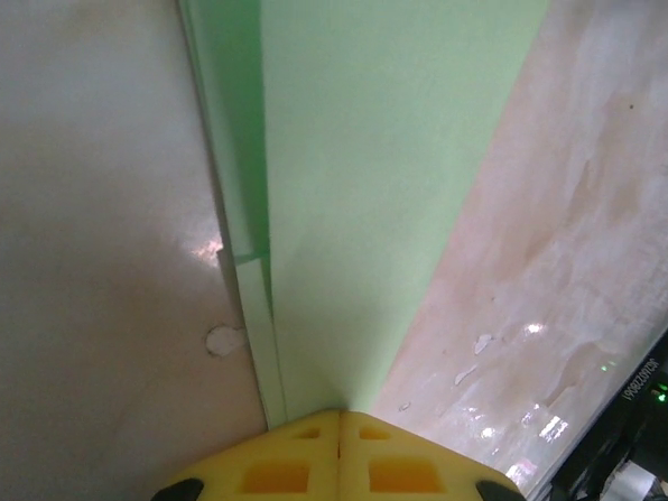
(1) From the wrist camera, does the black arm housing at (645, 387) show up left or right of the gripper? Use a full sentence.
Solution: From the hand's current position, the black arm housing at (645, 387) is to the right.
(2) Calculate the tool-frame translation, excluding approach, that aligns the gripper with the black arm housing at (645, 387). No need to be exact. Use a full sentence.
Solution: The sideways and vertical offset from the gripper's axis to the black arm housing at (645, 387) is 0.21 m to the right and 0.13 m down.
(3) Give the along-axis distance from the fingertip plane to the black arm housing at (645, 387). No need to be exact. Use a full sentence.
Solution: The approach depth from the fingertips to the black arm housing at (645, 387) is about 0.16 m.
